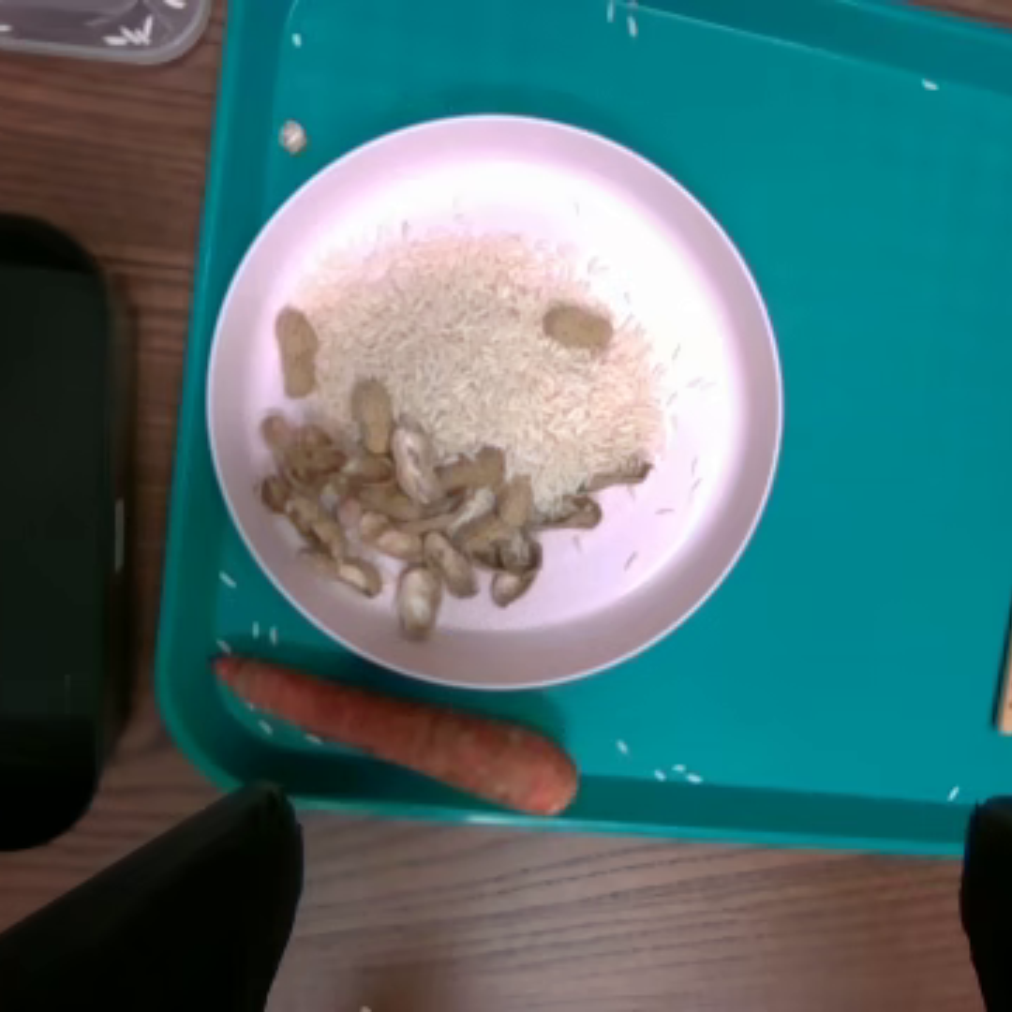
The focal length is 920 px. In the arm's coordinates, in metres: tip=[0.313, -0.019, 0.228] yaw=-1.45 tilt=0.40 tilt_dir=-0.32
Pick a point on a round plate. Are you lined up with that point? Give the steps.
Round plate: pixel (479, 172)
Spot straight below the gripper: (516, 548)
Offset right in the picture ≈ -0.012 m
Offset up in the picture ≈ 0.123 m
Picture right, in the arm's axes = (cos(yaw), sin(yaw)) = (cos(-1.45), sin(-1.45)) = (0.121, -0.993)
Picture up, in the arm's axes = (-sin(yaw), cos(yaw)) = (0.993, 0.121)
Move = offset right * picture right + offset up * picture up = -0.012 * (0.121, -0.993) + 0.123 * (0.993, 0.121) = (0.121, 0.027) m
Target = tip + move = (0.313, -0.019) + (0.121, 0.027) = (0.434, 0.008) m
Length of the move = sqrt(0.121^2 + 0.027^2) = 0.124 m
Lined up (within 0.02 m)? 0.124 >= 0.02, so no
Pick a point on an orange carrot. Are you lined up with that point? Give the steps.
Orange carrot: pixel (484, 757)
Spot straight below the gripper: (516, 548)
Offset right in the picture ≈ -0.011 m
Offset up in the picture ≈ -0.068 m
Picture right, in the arm's axes = (cos(yaw), sin(yaw)) = (cos(-1.45), sin(-1.45)) = (0.121, -0.993)
Picture up, in the arm's axes = (-sin(yaw), cos(yaw)) = (0.993, 0.121)
Move = offset right * picture right + offset up * picture up = -0.011 * (0.121, -0.993) + (-0.068) * (0.993, 0.121) = (-0.069, 0.003) m
Target = tip + move = (0.313, -0.019) + (-0.069, 0.003) = (0.244, -0.016) m
Length of the move = sqrt((-0.069)^2 + 0.003^2) = 0.069 m
Lined up (within 0.02 m)? 0.069 >= 0.02, so no
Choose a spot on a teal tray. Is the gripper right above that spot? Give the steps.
Teal tray: pixel (867, 127)
Spot straight below the gripper: (516, 548)
Offset right in the picture ≈ 0.126 m
Offset up in the picture ≈ 0.150 m
Picture right, in the arm's axes = (cos(yaw), sin(yaw)) = (cos(-1.45), sin(-1.45)) = (0.121, -0.993)
Picture up, in the arm's axes = (-sin(yaw), cos(yaw)) = (0.993, 0.121)
Move = offset right * picture right + offset up * picture up = 0.126 * (0.121, -0.993) + 0.150 * (0.993, 0.121) = (0.164, -0.107) m
Target = tip + move = (0.313, -0.019) + (0.164, -0.107) = (0.477, -0.126) m
Length of the move = sqrt(0.164^2 + (-0.107)^2) = 0.196 m
Lined up (within 0.02 m)? 0.196 >= 0.02, so no
